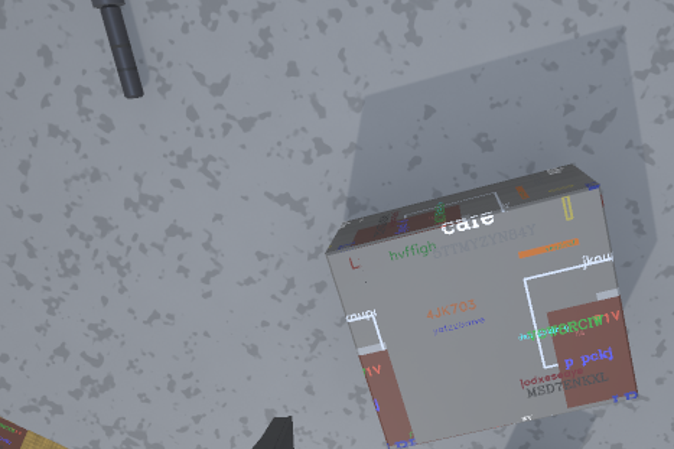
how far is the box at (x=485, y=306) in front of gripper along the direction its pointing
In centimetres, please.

~5.7 centimetres

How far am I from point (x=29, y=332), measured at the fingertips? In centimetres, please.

~20.7 centimetres

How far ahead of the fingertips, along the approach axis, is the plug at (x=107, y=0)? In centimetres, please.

~8.6 centimetres

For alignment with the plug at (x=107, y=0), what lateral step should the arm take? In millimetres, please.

left 125 millimetres

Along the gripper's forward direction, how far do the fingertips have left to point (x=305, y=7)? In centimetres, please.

~9.5 centimetres

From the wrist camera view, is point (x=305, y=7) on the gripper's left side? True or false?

true

